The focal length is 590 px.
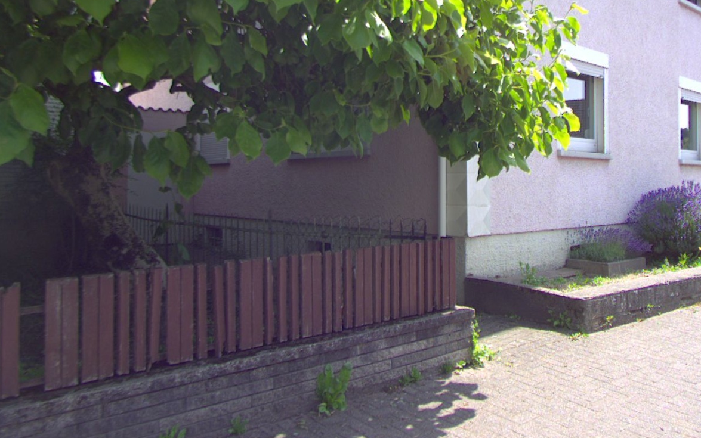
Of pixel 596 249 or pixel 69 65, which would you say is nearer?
pixel 69 65

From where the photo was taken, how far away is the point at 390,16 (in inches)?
124

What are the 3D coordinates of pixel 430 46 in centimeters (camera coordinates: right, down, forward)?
(46, -96, 334)

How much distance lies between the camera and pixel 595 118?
8.09 meters

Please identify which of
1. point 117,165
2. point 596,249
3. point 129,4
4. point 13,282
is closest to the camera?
point 129,4

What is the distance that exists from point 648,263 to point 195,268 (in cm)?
652

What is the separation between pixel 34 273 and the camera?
7825mm

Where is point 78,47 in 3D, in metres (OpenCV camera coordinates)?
(-1.16, -0.71, 2.56)

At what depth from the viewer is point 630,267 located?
716 centimetres

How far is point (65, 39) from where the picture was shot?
2628mm

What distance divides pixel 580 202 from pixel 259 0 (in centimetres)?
619

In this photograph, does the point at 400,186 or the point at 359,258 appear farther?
the point at 359,258

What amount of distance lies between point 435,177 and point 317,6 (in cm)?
415

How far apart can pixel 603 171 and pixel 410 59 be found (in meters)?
5.58

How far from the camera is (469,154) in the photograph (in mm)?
4240

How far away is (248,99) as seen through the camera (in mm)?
3429

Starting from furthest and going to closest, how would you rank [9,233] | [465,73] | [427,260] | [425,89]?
1. [9,233]
2. [427,260]
3. [465,73]
4. [425,89]

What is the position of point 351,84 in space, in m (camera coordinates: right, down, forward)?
(0.01, -0.78, 3.51)

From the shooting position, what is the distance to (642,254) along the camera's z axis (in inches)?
301

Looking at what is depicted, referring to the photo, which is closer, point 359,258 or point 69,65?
point 69,65

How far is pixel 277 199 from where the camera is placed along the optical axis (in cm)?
921

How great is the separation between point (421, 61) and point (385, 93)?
0.82 meters

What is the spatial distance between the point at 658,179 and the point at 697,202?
1292mm
